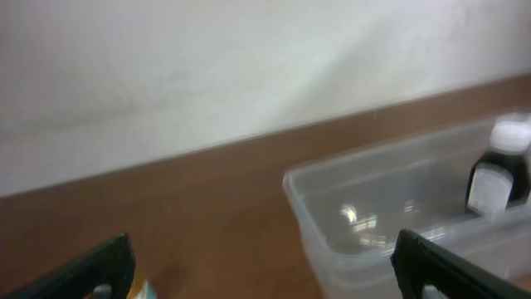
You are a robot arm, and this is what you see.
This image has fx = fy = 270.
fingertip distance (the white cap located at column 511, row 132):
302mm.
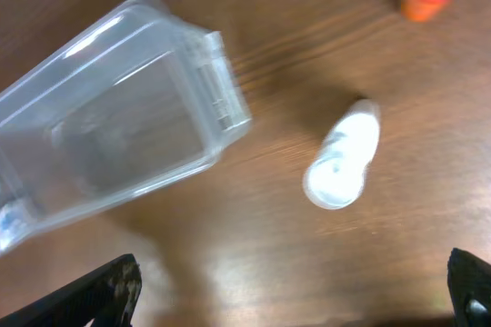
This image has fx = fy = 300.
fingertip distance (the white bottle located at column 334, row 181):
75mm.
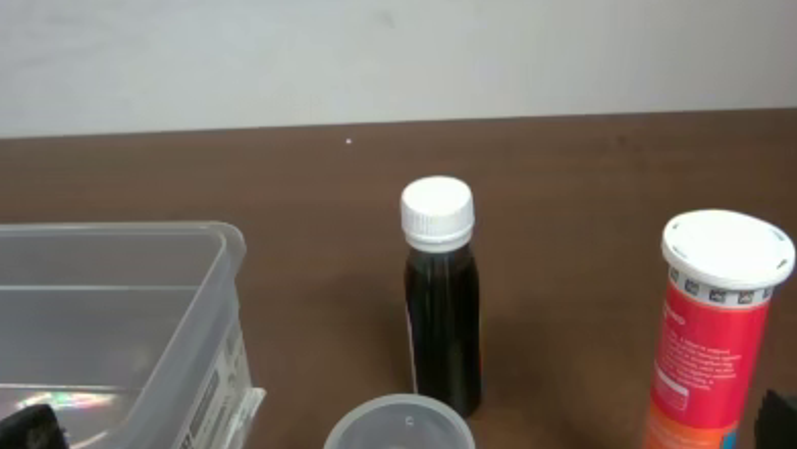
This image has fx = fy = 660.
fingertip distance (the white cap located at column 437, row 207):
177mm.
